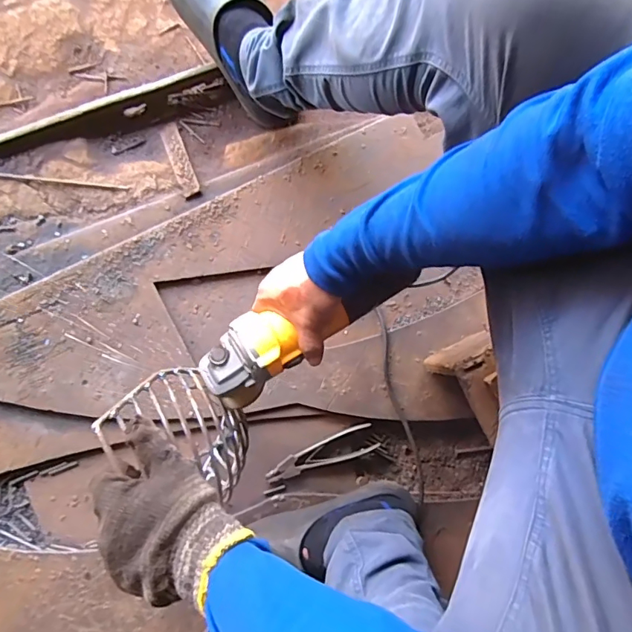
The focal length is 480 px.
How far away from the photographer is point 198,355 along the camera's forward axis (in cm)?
67.9

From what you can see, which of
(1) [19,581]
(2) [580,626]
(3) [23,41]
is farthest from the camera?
(3) [23,41]

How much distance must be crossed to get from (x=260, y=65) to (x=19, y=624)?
0.776m

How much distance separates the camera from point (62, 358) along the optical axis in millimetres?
648

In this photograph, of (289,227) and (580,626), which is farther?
(289,227)

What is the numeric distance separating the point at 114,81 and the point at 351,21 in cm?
42.9

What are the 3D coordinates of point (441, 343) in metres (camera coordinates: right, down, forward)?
(0.182, 0.041, 0.704)

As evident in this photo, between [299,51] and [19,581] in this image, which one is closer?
[299,51]

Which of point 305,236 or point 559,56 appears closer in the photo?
point 559,56

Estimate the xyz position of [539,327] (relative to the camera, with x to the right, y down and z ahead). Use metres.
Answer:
(0.184, 0.009, 0.397)

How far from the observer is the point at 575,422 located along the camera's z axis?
0.358 meters

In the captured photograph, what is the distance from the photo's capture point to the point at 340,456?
0.693 metres

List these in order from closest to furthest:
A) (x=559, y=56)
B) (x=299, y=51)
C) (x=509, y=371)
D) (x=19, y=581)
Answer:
1. (x=559, y=56)
2. (x=509, y=371)
3. (x=299, y=51)
4. (x=19, y=581)

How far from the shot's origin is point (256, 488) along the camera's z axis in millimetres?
678

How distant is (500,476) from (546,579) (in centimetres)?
9.9

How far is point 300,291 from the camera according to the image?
467 mm

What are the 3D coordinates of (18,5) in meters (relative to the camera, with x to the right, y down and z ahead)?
(-0.445, -0.463, 0.721)

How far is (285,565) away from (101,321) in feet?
1.446

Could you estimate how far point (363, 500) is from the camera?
631 millimetres

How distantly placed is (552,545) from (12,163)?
2.573ft

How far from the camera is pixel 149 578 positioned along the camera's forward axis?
0.392m

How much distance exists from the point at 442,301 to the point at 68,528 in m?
0.606

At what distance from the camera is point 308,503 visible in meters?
0.671
